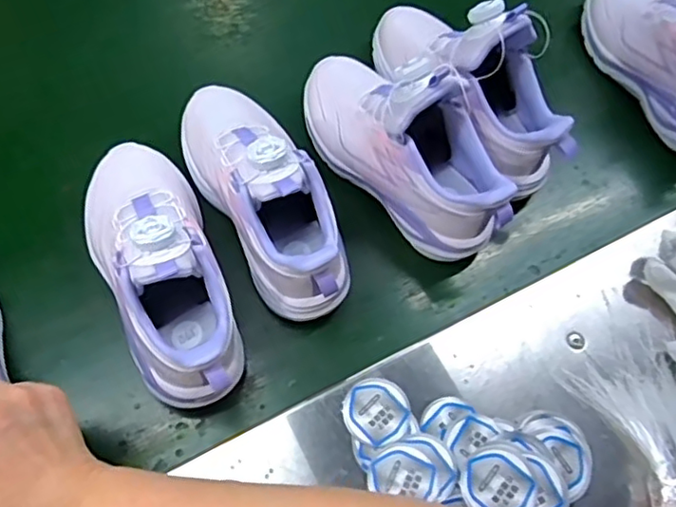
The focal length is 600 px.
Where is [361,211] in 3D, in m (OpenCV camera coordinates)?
(0.021, -0.037, 0.534)

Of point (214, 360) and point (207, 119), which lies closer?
point (214, 360)

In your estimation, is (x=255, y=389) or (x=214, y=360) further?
(x=255, y=389)

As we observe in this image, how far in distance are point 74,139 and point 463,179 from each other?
0.345 metres

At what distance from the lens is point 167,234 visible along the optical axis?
39.3 cm

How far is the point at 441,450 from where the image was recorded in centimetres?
42.2

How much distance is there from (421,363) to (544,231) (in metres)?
0.186

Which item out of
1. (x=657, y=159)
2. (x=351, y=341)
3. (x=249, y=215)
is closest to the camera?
(x=249, y=215)

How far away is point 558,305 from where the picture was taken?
1.618ft

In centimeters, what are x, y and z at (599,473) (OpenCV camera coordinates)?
(19.0, 16.0, 43.5)

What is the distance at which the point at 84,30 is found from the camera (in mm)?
588

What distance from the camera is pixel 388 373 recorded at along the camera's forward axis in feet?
1.489

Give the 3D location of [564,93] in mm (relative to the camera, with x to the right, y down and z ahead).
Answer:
(242, -170, 644)

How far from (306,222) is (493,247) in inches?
6.68

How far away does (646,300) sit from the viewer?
19.94 inches

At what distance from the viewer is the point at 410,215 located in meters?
0.499

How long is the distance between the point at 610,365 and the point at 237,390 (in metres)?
0.291

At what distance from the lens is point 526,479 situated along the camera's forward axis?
0.393 meters

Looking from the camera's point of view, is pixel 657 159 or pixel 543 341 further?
pixel 657 159

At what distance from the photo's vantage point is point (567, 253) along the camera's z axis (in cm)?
54.1

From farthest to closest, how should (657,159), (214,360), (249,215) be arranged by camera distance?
(657,159), (249,215), (214,360)

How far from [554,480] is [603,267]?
0.693ft

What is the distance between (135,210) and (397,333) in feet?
0.740
